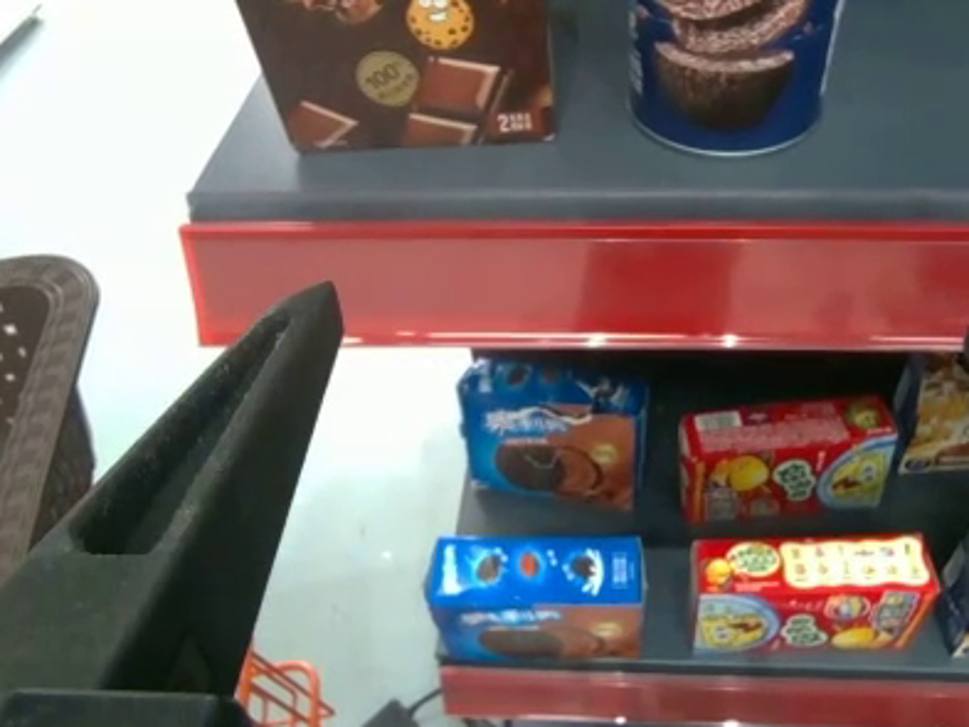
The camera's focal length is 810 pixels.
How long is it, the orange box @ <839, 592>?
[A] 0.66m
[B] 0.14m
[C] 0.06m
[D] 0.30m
[B]
